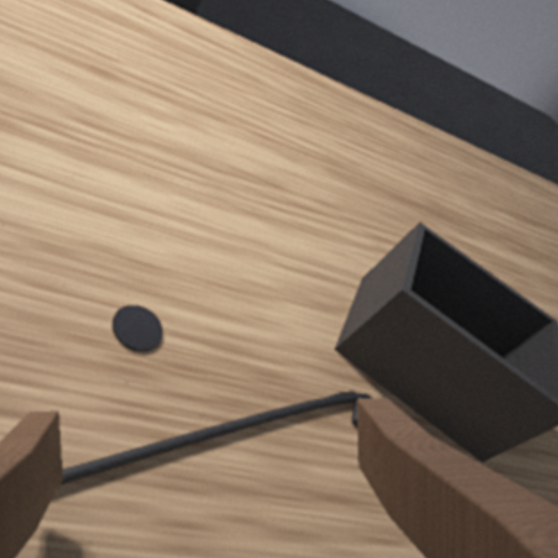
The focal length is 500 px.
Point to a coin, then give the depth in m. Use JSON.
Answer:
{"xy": [136, 328], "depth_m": 0.226}

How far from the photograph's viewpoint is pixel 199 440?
20.8 centimetres

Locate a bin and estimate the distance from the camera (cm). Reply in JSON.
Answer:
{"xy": [451, 358], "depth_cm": 27.1}

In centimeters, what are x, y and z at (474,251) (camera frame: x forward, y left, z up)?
(48.1, -17.2, 2.8)

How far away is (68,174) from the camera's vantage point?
0.27m

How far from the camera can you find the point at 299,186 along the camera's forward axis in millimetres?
392

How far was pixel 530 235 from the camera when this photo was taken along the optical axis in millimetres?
583

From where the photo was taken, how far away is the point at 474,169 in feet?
2.10

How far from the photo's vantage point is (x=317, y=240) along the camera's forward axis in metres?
0.36

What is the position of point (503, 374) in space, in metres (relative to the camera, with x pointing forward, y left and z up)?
(0.266, -0.106, -0.045)

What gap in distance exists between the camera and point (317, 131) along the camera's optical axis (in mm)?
479

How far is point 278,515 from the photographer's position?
0.21 m
